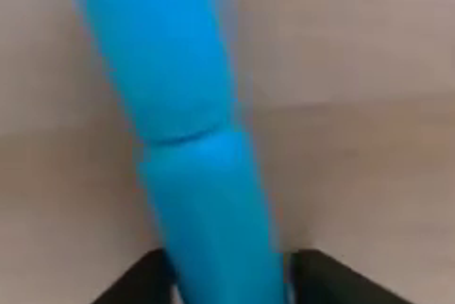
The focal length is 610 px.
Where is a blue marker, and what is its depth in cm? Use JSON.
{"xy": [178, 152], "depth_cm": 8.9}
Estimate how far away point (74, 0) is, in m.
0.092
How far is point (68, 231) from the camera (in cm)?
11.0
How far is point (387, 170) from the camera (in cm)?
10.5
